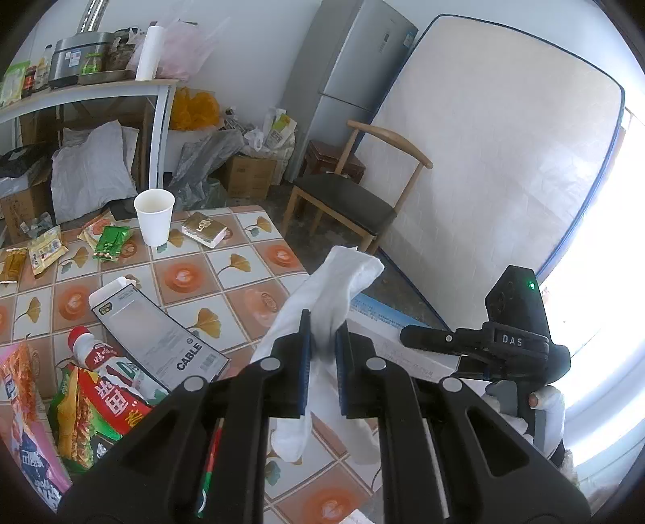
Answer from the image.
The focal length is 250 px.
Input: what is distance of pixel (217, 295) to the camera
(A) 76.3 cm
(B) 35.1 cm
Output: (B) 35.1 cm
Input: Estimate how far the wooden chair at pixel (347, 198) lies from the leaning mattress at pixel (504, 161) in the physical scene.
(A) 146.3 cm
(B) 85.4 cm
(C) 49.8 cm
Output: (B) 85.4 cm
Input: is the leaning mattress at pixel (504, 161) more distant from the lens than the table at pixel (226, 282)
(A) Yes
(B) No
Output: (A) Yes
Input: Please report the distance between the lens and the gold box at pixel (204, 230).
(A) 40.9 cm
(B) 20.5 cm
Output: (A) 40.9 cm
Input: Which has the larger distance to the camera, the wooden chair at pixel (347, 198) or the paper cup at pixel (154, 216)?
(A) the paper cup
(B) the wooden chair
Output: (B) the wooden chair
